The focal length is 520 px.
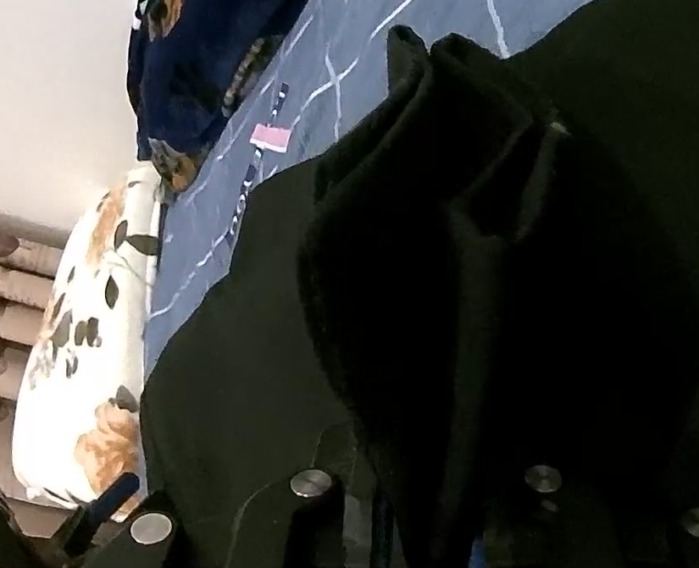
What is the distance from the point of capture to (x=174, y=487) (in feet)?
1.25

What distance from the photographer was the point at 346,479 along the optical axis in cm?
8.5

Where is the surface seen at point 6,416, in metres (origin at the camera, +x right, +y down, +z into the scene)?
(-0.786, 0.308, 0.976)

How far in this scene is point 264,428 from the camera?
0.26 metres

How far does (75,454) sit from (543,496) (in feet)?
2.79

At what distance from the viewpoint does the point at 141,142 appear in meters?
0.85

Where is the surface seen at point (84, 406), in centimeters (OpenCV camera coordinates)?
(-43.1, 20.1, 75.2)

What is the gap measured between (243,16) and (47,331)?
760mm

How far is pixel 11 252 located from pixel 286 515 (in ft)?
4.21

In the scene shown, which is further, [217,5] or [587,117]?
[217,5]

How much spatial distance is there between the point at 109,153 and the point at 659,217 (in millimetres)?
1006

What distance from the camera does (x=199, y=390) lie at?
1.170ft

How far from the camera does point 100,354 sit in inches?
29.89

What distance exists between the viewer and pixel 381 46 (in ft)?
0.87

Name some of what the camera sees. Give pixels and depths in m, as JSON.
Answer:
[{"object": "pants", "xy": [487, 265], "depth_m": 0.071}]

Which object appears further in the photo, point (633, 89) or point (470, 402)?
point (633, 89)

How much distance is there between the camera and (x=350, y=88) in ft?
0.94
